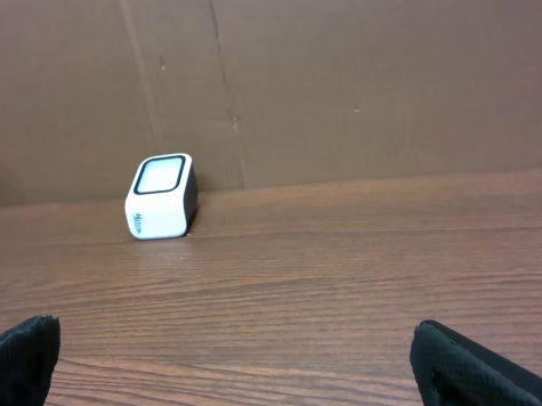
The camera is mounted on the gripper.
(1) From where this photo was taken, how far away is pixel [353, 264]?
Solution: About 417 mm
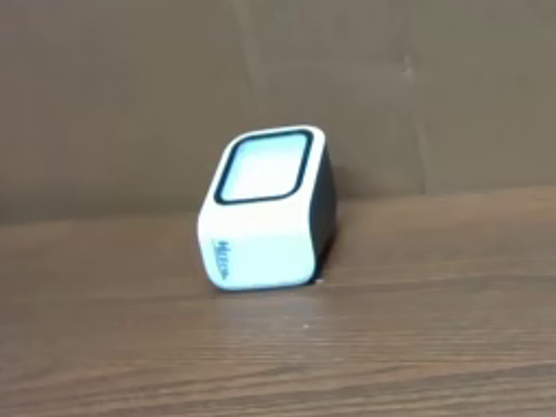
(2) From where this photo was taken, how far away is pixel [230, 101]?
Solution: About 686 mm
